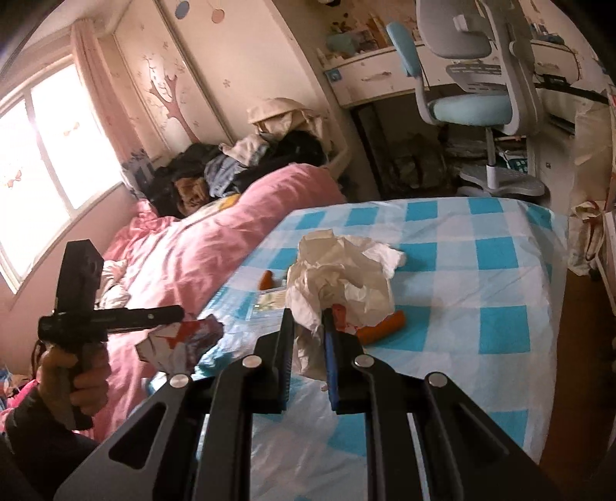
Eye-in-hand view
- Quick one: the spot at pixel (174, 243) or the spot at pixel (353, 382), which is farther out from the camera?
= spot at pixel (174, 243)
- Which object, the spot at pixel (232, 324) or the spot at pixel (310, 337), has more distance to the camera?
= spot at pixel (232, 324)
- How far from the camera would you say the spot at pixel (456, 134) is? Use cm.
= 100.1
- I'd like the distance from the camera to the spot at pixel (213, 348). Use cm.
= 31.3
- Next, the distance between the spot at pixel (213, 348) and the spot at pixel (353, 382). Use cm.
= 30.4
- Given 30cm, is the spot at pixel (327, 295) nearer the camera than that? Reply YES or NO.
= YES
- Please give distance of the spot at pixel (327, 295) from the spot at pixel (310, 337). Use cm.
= 2.5
